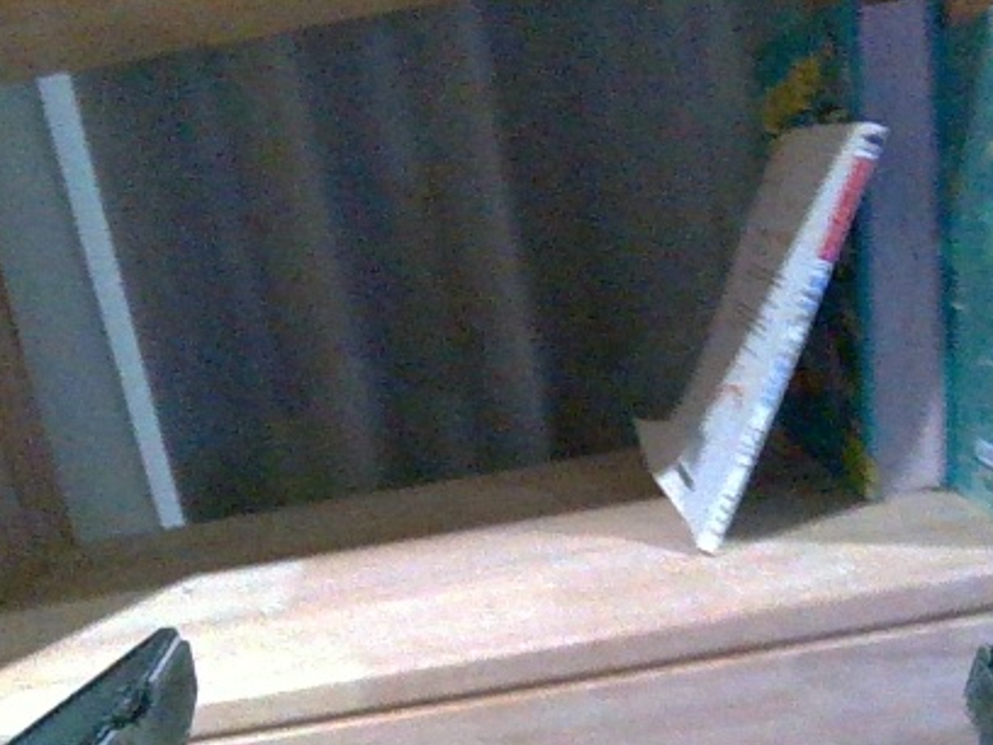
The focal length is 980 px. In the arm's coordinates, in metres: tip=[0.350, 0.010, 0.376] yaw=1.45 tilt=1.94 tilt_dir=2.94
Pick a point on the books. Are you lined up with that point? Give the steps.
Books: pixel (882, 259)
Going straight down, the gripper lands: below the image
Error right in the image ≈ 0.193 m
Error up in the image ≈ 0.372 m
Image right, in the arm's axes = (cos(yaw), sin(yaw)) = (cos(1.45), sin(1.45)) = (0.121, 0.993)
Image up, in the arm's axes = (-sin(yaw), cos(yaw)) = (-0.993, 0.121)
Move = error right * image right + error up * image up = 0.193 * (0.121, 0.993) + 0.372 * (-0.993, 0.121) = (-0.346, 0.237) m
Goal = tip + move = (0.350, 0.010) + (-0.346, 0.237) = (0.004, 0.247) m
Length of the move = sqrt((-0.346)^2 + 0.237^2) = 0.419 m
Lined up (within 0.02 m)? 0.419 >= 0.02, so no
